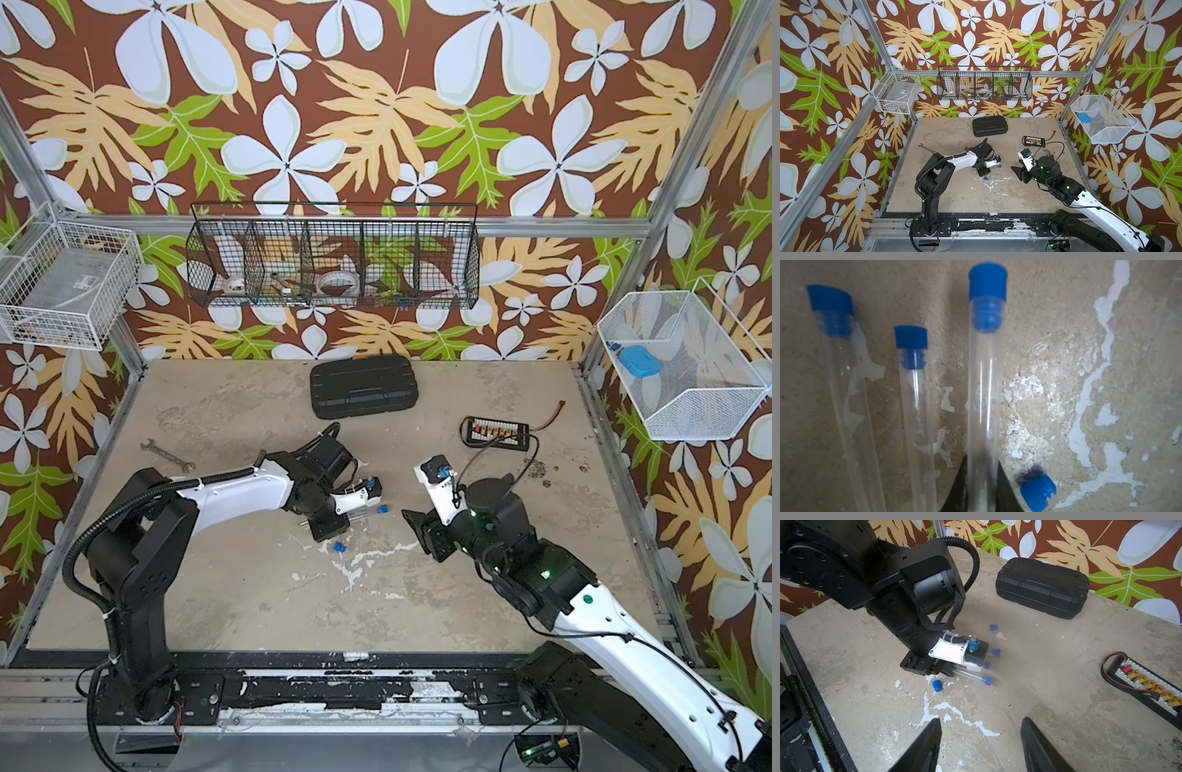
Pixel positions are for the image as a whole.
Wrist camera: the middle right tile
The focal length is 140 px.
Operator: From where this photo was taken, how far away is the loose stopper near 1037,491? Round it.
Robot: 4 in.
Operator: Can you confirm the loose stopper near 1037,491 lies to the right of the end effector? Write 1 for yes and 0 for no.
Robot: 1
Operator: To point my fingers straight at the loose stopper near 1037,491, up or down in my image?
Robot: Down.
